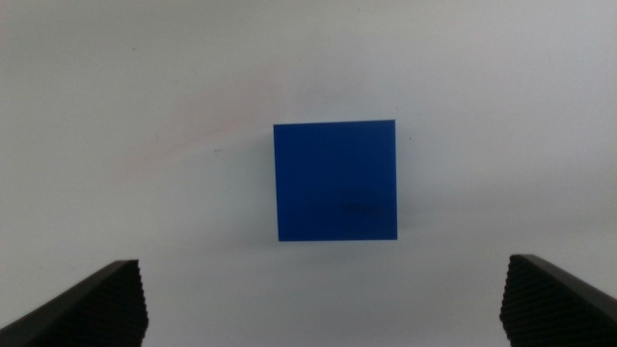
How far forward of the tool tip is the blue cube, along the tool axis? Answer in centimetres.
6.0
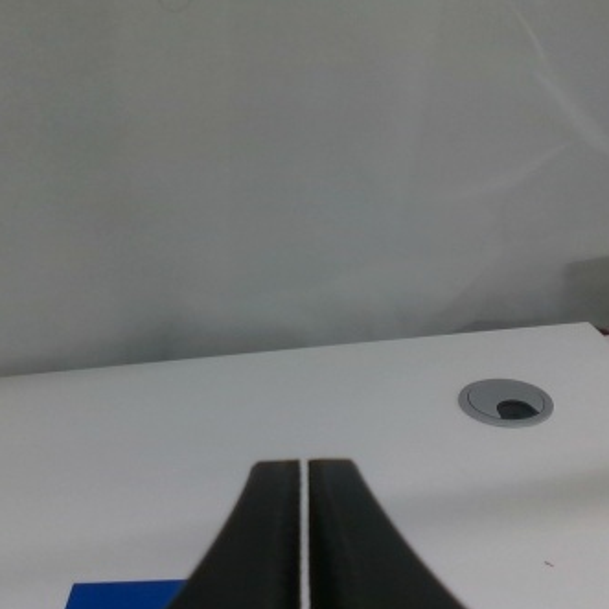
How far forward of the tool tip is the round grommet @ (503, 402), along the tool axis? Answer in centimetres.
37.5
